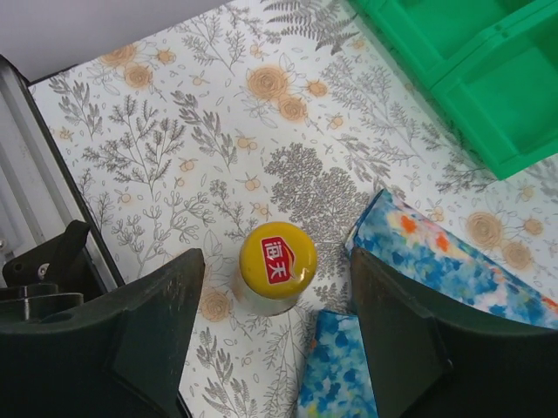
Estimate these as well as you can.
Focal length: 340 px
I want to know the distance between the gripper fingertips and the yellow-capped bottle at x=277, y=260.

0.008 metres.

